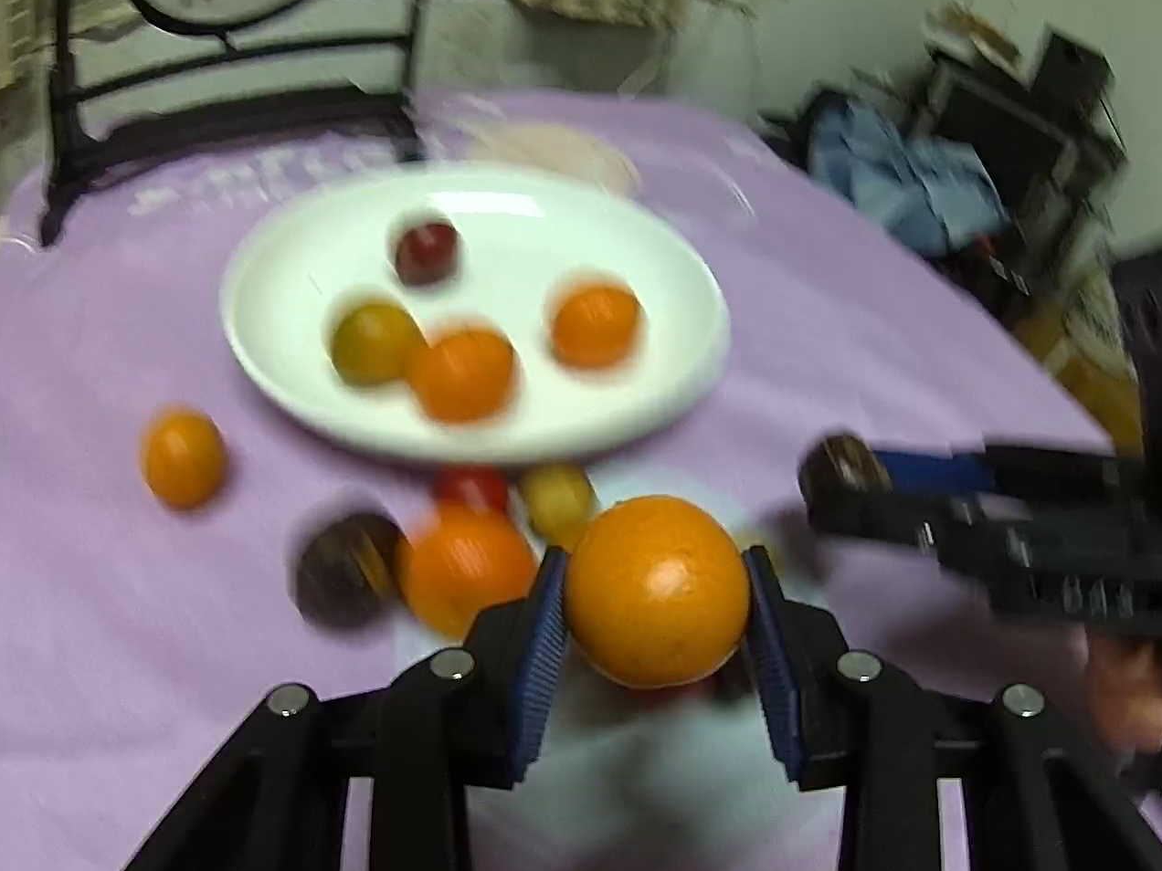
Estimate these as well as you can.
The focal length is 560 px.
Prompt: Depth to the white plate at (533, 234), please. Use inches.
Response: In this image, the depth of the white plate at (533, 234) is roughly 13.6 in.

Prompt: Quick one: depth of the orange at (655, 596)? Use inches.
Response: Along the camera's viewing axis, the orange at (655, 596) is 3.6 in out.

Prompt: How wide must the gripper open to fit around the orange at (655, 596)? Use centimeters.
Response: Measured across, the orange at (655, 596) comes to 3.5 cm.

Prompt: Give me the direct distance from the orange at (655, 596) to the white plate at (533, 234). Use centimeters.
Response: Going straight from the orange at (655, 596) to the white plate at (533, 234) covers 30.3 cm.

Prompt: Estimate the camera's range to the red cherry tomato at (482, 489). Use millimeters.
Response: The estimated depth of the red cherry tomato at (482, 489) from the camera is 181 mm.

